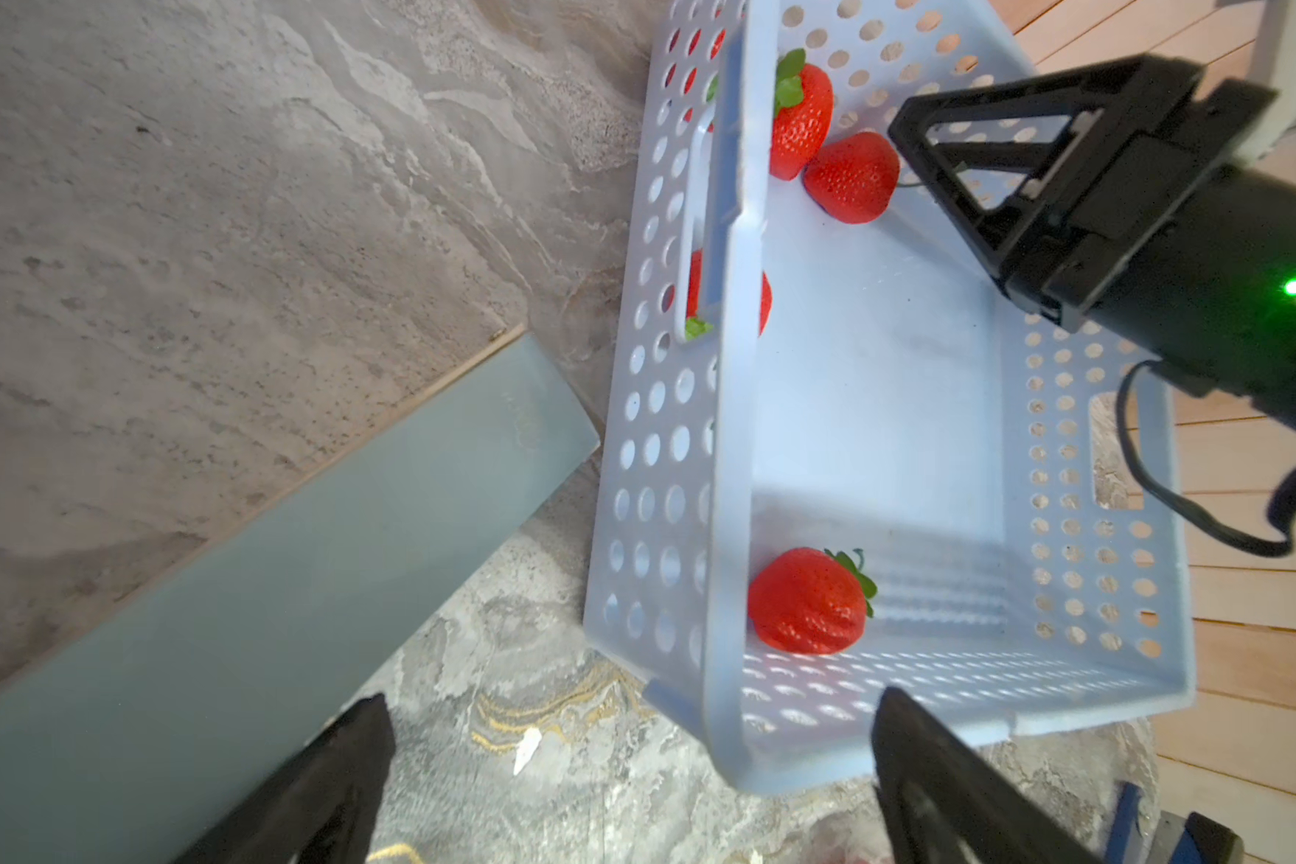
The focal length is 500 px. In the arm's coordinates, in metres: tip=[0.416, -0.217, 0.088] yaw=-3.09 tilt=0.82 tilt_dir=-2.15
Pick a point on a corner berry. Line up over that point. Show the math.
Corner berry: pixel (806, 599)
Going straight down, the gripper lands at: (507, 638)
Error right in the image ≈ 0.104 m
Error up in the image ≈ 0.006 m
Image right, in the arm's axes = (cos(yaw), sin(yaw)) = (cos(-3.09), sin(-3.09)) = (-0.999, -0.052)
Image up, in the arm's axes = (-sin(yaw), cos(yaw)) = (0.052, -0.999)
Move = error right * image right + error up * image up = 0.104 * (-0.999, -0.052) + 0.006 * (0.052, -0.999) = (-0.104, -0.011) m
Goal = tip + move = (0.416, -0.217) + (-0.104, -0.011) = (0.312, -0.228) m
Length of the move = sqrt((-0.104)^2 + (-0.011)^2) = 0.105 m
Lined up before moving (within 0.02 m)? 0.105 >= 0.02, so no
